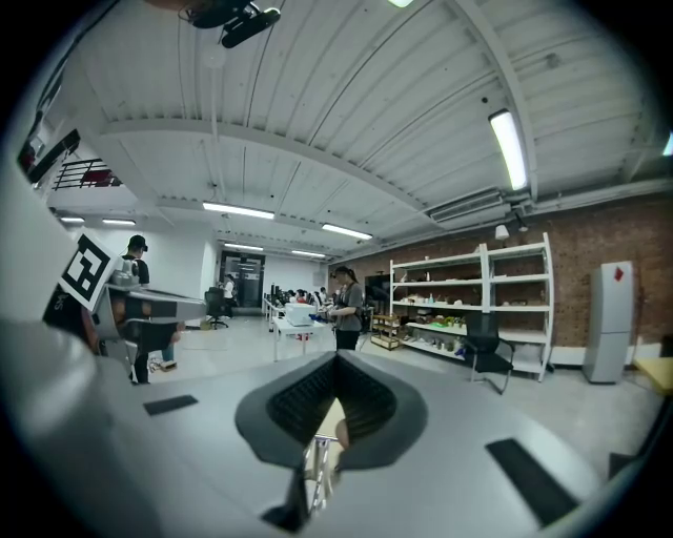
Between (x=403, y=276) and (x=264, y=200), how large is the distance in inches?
137.53

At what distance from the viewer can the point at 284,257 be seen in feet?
17.895

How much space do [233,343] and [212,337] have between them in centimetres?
59.8

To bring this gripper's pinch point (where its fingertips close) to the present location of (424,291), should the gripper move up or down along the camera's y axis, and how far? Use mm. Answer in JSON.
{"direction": "down", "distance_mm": 392}

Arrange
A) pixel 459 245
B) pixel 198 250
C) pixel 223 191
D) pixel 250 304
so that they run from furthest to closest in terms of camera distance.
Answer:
pixel 250 304 → pixel 198 250 → pixel 459 245 → pixel 223 191

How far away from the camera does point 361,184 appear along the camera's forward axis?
2005 mm

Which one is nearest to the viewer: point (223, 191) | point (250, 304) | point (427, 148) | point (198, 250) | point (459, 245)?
point (427, 148)

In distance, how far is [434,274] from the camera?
10.283ft

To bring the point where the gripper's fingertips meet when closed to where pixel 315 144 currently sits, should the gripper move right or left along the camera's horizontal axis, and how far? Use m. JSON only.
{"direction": "left", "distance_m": 0.252}

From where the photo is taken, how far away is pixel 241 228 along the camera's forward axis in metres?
3.946

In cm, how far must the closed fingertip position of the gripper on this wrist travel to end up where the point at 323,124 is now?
192.6

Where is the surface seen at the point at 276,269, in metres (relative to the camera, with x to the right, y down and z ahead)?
(-2.192, -0.072, 5.325)

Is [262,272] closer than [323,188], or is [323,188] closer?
[323,188]

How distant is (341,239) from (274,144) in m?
3.550

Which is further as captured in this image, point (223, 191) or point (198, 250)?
point (198, 250)

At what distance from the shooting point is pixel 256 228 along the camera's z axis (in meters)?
3.987

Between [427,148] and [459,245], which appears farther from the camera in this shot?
[459,245]

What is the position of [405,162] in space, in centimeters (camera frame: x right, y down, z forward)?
(84.7, -139.2, 169.6)

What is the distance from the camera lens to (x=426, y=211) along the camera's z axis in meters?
2.657

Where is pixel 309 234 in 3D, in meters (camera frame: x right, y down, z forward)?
(-0.842, -1.067, 4.484)

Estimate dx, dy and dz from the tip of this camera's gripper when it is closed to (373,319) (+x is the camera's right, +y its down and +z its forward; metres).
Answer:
(0.965, 1.271, 4.065)

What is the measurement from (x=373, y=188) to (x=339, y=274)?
132.2 centimetres

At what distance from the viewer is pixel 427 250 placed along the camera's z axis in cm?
342.2

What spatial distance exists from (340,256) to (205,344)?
15.690 ft

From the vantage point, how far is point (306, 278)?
5640 mm

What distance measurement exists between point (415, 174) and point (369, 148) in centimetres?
80.6

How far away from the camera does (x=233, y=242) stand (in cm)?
452.6
